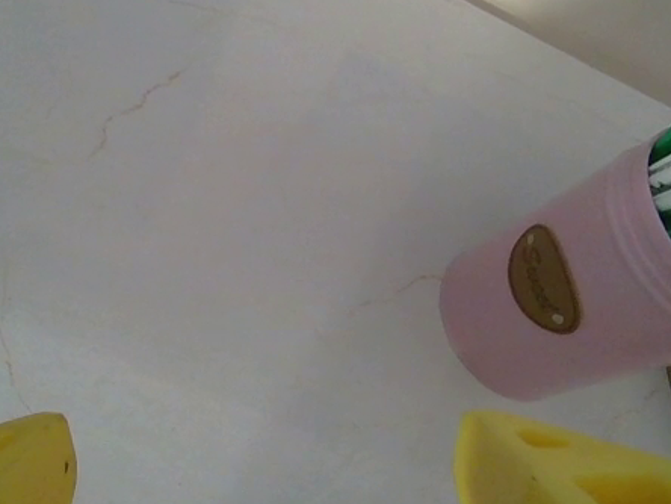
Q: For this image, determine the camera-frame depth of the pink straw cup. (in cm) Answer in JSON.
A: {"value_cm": 28.8}
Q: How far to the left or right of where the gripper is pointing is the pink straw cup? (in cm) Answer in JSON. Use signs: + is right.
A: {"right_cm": 15.3}
